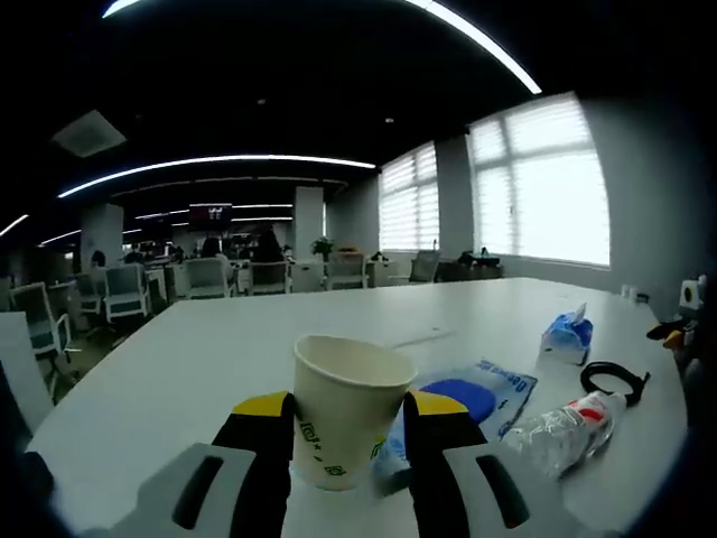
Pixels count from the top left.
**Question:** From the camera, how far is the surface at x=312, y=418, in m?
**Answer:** about 0.093 metres

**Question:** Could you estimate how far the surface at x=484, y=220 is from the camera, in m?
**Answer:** about 2.457 metres

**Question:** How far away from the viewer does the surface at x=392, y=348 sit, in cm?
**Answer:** about 41.6 centimetres

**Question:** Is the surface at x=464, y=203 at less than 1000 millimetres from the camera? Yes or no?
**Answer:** no

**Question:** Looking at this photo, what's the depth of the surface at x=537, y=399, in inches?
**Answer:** about 8.2 inches

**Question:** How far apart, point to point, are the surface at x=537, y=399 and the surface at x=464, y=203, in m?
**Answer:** about 2.952 metres

